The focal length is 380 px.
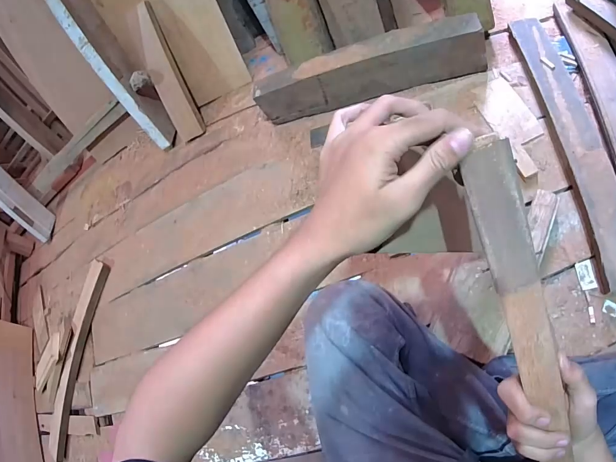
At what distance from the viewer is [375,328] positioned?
0.466m

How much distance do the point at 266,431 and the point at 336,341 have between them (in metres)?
0.446

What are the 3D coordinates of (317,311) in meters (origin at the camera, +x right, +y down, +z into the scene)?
(0.011, 0.106, 0.494)

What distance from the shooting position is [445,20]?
0.752 meters

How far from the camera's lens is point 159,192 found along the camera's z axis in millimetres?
1189

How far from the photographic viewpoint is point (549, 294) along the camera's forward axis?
23.51 inches

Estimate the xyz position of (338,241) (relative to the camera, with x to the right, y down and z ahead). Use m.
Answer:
(0.020, 0.007, 0.241)

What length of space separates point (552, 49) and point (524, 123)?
0.252m

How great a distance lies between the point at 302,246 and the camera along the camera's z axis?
243mm

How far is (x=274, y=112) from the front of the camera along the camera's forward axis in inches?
37.17

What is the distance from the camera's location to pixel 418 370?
47.3cm

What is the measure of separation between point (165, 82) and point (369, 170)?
41.36 inches

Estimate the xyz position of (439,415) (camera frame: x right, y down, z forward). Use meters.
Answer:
(0.168, 0.258, 0.450)

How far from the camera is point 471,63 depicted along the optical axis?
2.586 ft

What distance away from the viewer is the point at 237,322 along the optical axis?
0.242 m

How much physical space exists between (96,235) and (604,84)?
1.724 meters
